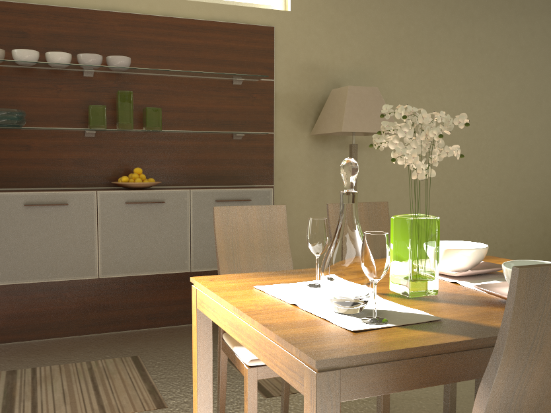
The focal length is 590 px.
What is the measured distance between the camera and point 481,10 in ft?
17.5

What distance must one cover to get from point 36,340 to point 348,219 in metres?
3.11

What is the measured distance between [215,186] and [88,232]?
3.46ft

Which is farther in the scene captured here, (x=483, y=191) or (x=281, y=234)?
(x=483, y=191)

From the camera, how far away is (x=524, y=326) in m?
1.11

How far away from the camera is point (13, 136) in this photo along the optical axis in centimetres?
382

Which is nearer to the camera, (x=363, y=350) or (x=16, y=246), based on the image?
(x=363, y=350)

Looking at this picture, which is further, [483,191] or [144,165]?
[483,191]

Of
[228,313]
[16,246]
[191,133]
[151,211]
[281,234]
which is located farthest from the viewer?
[191,133]

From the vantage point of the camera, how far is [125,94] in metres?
3.88

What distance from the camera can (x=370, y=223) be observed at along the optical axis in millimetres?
2936

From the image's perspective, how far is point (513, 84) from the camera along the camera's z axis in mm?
5530

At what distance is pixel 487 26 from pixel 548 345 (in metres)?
4.82

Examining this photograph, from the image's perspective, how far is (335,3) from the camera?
474 centimetres

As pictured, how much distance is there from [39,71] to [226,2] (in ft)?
4.91

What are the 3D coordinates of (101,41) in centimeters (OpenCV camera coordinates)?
(-120, -113, 400)

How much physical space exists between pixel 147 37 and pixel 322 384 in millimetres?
3424

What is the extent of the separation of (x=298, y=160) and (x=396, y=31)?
1.42 metres

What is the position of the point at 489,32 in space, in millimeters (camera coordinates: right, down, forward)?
(1925, -1566, 5377)

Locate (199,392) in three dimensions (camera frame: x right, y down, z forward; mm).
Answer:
(-279, 682, 2126)

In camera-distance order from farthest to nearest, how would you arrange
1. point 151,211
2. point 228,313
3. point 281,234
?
point 151,211, point 281,234, point 228,313

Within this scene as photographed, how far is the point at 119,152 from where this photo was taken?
410cm

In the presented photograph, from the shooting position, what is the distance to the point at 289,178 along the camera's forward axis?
4682 millimetres
